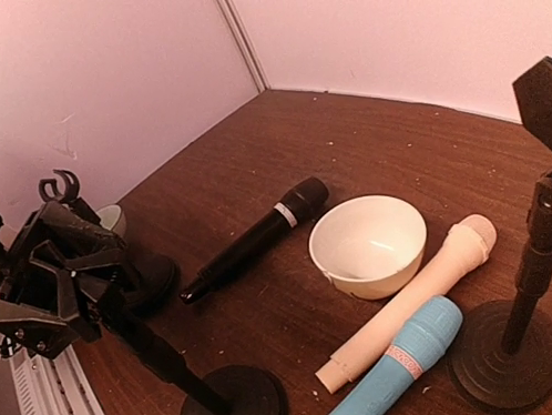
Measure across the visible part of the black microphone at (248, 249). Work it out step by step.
Physical size ≈ 23.1 cm
Edges: (189, 303), (323, 183)
Size in pixels = √((323 − 189)² + (303 − 183)²) = 180 px
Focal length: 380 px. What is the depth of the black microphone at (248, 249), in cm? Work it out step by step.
Depth = focal length × physical size ÷ size in pixels = 380 × 23.1 ÷ 180 = 48.8 cm
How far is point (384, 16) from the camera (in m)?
0.545
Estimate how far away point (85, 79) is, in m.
0.690
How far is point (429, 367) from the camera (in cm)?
28.0
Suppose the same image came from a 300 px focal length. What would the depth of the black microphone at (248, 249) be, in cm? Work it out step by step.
Depth = focal length × physical size ÷ size in pixels = 300 × 23.1 ÷ 180 = 38.5 cm
